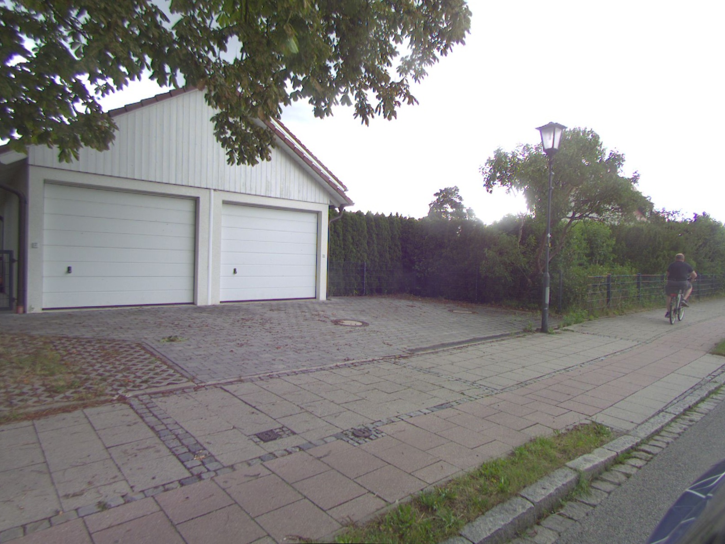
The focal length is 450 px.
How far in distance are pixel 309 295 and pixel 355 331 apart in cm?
396

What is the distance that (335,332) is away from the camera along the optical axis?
7762mm

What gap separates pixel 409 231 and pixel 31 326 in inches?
472

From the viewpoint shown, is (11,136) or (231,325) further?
(231,325)

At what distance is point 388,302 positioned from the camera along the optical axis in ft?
40.8

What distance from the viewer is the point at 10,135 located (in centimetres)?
432

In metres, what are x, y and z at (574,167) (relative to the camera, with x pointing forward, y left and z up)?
(11.06, -5.07, 2.42)

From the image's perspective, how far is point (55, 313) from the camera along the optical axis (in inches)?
300

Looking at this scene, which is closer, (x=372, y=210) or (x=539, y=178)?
(x=539, y=178)

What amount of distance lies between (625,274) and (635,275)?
0.40 metres

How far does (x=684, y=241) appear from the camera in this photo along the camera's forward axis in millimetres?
18837

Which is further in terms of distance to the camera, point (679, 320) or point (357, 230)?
point (357, 230)

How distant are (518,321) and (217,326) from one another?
21.9 feet

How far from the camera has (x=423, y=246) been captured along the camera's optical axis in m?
15.8

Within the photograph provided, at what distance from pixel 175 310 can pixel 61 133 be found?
178 inches

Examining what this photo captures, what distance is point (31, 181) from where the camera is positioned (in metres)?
7.50

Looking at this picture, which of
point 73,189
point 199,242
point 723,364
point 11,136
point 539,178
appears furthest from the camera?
point 539,178

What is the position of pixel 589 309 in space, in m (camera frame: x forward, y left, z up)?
(11.87, -5.80, -0.92)

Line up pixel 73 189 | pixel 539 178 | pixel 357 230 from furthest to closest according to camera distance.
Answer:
pixel 357 230 → pixel 539 178 → pixel 73 189

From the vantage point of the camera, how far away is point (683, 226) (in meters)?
20.6

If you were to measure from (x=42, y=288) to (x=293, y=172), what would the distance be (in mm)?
5878

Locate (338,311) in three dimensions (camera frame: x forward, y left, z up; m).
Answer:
(10.12, 0.55, -0.86)

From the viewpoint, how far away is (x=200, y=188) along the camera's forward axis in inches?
377
